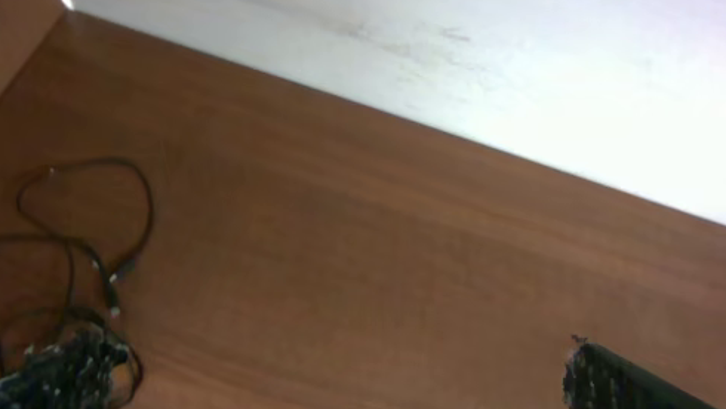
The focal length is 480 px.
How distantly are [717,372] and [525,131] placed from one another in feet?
1.360

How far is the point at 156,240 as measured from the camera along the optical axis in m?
0.560

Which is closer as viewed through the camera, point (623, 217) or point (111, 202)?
point (111, 202)

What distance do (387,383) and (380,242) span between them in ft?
0.561

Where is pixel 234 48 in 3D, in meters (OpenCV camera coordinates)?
(-0.181, -0.221, 0.669)

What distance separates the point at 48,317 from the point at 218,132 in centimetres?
29.3

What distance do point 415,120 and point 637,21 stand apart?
30.9cm

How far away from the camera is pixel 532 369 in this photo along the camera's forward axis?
60.1cm

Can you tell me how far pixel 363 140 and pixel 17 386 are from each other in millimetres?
631

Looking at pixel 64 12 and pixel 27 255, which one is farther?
pixel 64 12

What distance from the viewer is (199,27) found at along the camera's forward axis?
0.649 metres

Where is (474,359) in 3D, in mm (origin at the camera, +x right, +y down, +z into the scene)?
(135, 187, 589)

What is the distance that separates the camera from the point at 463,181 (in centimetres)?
69.6

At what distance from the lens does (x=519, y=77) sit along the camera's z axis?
60.4 centimetres

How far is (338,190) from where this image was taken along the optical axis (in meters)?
0.643

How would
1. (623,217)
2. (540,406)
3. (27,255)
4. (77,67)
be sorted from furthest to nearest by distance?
(623,217)
(77,67)
(540,406)
(27,255)

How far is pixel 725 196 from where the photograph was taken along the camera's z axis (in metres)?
0.714

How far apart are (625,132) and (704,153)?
0.109 metres

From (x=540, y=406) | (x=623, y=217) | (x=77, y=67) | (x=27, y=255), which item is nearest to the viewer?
(x=27, y=255)

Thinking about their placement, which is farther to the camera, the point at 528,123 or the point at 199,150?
the point at 528,123

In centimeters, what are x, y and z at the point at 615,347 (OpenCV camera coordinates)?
(33.1, 18.7, 64.0)

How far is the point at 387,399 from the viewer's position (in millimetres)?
546

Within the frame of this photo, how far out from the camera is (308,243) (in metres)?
0.602
